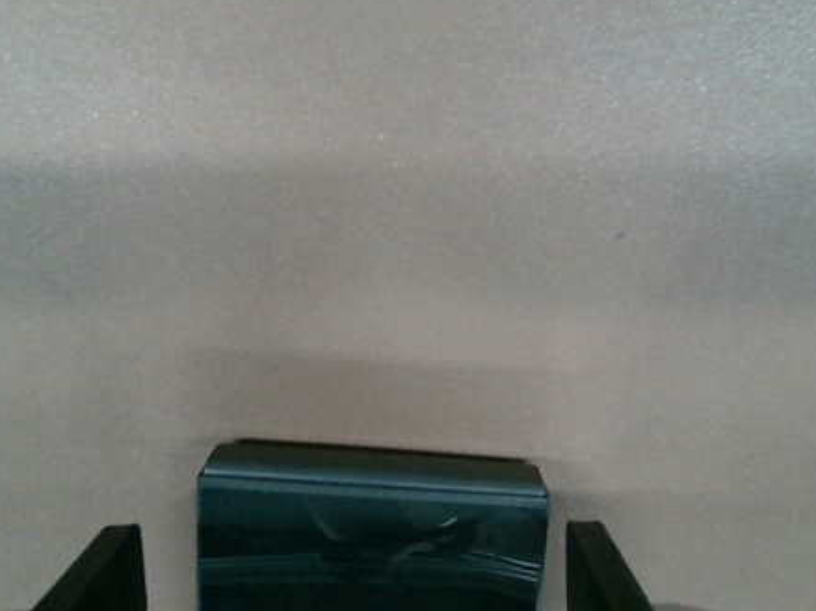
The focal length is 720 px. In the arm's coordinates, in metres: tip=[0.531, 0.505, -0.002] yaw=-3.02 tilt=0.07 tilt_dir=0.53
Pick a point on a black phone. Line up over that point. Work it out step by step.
Black phone: pixel (370, 606)
Spot straight below the gripper: (355, 535)
Offset right in the image ≈ 0.006 m
Offset up in the image ≈ -0.003 m
Image right, in the arm's axes = (cos(yaw), sin(yaw)) = (cos(-3.02), sin(-3.02)) = (-0.993, -0.121)
Image up, in the arm's axes = (-sin(yaw), cos(yaw)) = (0.121, -0.993)
Move = offset right × image right + offset up × image up = 0.006 × (-0.993, -0.121) + (-0.003) × (0.121, -0.993) = (-0.006, 0.002) m
New position = tip + move = (0.531, 0.505) + (-0.006, 0.002) = (0.525, 0.507) m
Length of the move = √((-0.006)² + 0.002²) = 0.006 m
Lined up to begin with (within 0.02 m)? 0.006 < 0.02, so yes
